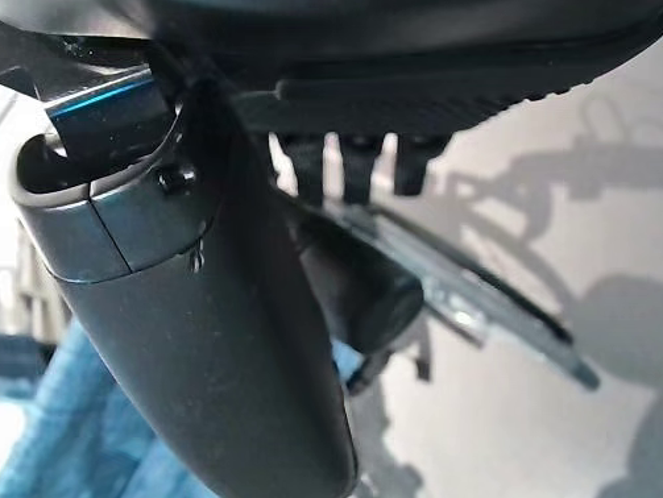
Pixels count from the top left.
From the lens, the spot at <20, 190> is about 5.8 cm away.
Taking depth into account, the spot at <227, 293> and the spot at <20, 190> are 3.5 cm apart.
The spot at <227, 293> is at a depth of 6.6 cm.
The 3D distance between the spot at <365, 128> and the spot at <516, 53> comes to 2.8 cm.
The depth at the spot at <212, 486> is 9.1 cm.
The image puts the spot at <516, 53> at a depth of 6.8 cm.
In this image, the depth of the spot at <282, 84> is roughly 6.7 cm.
The spot at <365, 128> has a depth from the camera of 8.3 cm.
